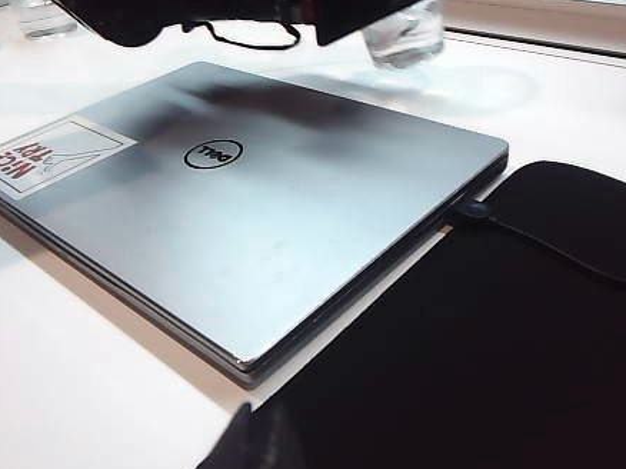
The side offset from the fingertips to the laptop at 236,202 works out to 5.0 centimetres to the left.
In the pointing direction, the distance still to close between the jaws and the laptop at 236,202 is 26.0 centimetres.
